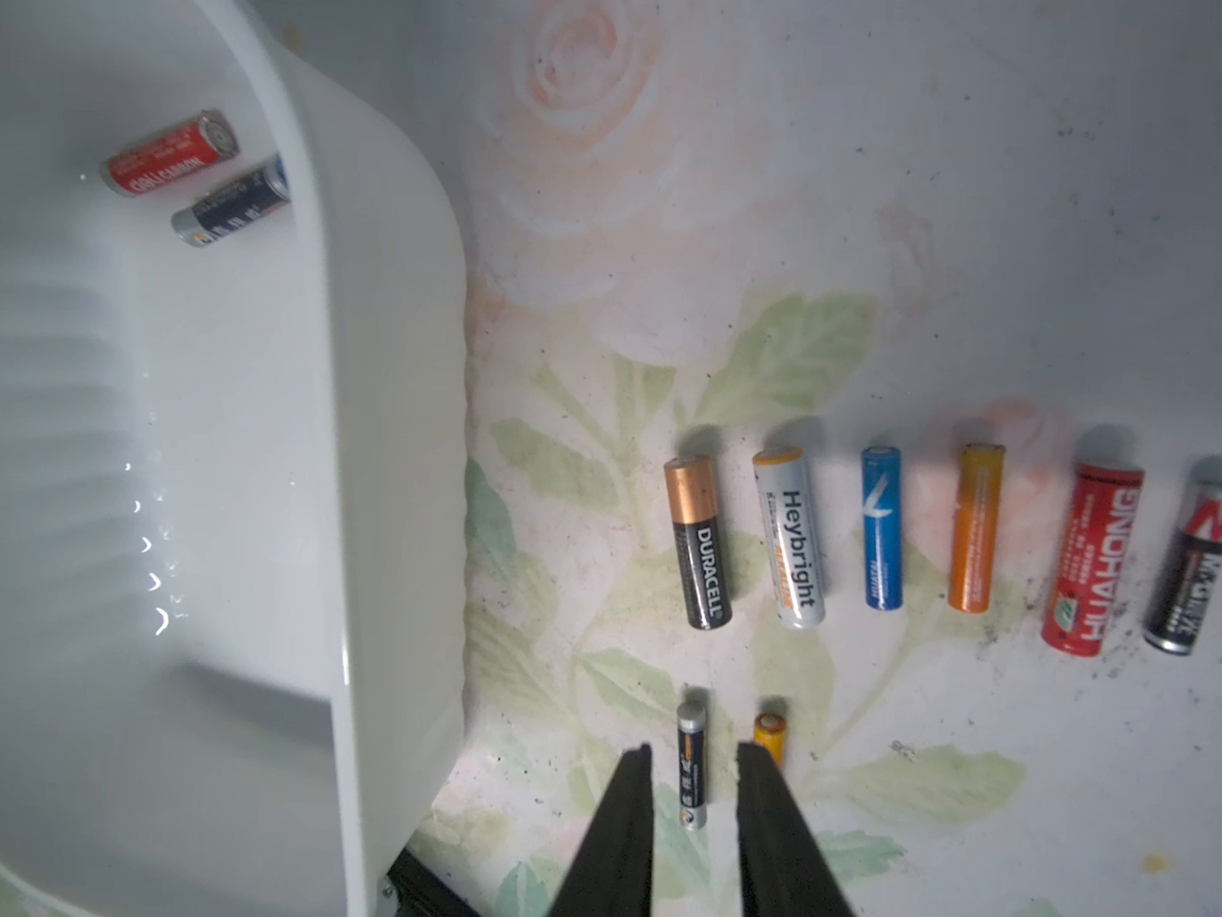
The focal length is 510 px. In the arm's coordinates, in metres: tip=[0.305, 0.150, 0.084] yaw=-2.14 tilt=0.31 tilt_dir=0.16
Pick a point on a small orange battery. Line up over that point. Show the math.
Small orange battery: at (977, 501)
Spot straight below the gripper: (723, 605)
Gap right in the picture ≈ 0.066 m
Gap up in the picture ≈ 0.033 m
Picture right, in the arm's axes = (cos(yaw), sin(yaw)) = (cos(-2.14), sin(-2.14)) = (-0.539, -0.842)
Picture up, in the arm's axes = (-sin(yaw), cos(yaw)) = (0.842, -0.539)
Move = gap right × picture right + gap up × picture up = 0.066 × (-0.539, -0.842) + 0.033 × (0.842, -0.539) = (-0.008, -0.073) m
Goal = tip + move = (0.305, 0.150) + (-0.008, -0.073) = (0.297, 0.077) m
Length of the move = √((-0.008)² + (-0.073)²) = 0.073 m
Lined up before the move (within 0.02 m)? 0.073 ≥ 0.02, so no
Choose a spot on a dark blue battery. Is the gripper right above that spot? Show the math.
Dark blue battery: at (881, 460)
Spot straight below the gripper: (723, 605)
Gap right in the picture ≈ 0.041 m
Gap up in the picture ≈ 0.042 m
Picture right, in the arm's axes = (cos(yaw), sin(yaw)) = (cos(-2.14), sin(-2.14)) = (-0.539, -0.842)
Picture up, in the arm's axes = (-sin(yaw), cos(yaw)) = (0.842, -0.539)
Move = gap right × picture right + gap up × picture up = 0.041 × (-0.539, -0.842) + 0.042 × (0.842, -0.539) = (0.013, -0.057) m
Goal = tip + move = (0.305, 0.150) + (0.013, -0.057) = (0.318, 0.093) m
Length of the move = √(0.013² + (-0.057)²) = 0.058 m
Lined up (within 0.02 m)? 0.058 ≥ 0.02, so no
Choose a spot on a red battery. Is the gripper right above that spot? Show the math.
Red battery: at (1110, 485)
Spot straight below the gripper: (723, 605)
Gap right in the picture ≈ 0.094 m
Gap up in the picture ≈ 0.040 m
Picture right, in the arm's axes = (cos(yaw), sin(yaw)) = (cos(-2.14), sin(-2.14)) = (-0.539, -0.842)
Picture up, in the arm's axes = (-sin(yaw), cos(yaw)) = (0.842, -0.539)
Move = gap right × picture right + gap up × picture up = 0.094 × (-0.539, -0.842) + 0.040 × (0.842, -0.539) = (-0.017, -0.101) m
Goal = tip + move = (0.305, 0.150) + (-0.017, -0.101) = (0.288, 0.049) m
Length of the move = √((-0.017)² + (-0.101)²) = 0.102 m
Lined up (within 0.02 m)? 0.102 ≥ 0.02, so no
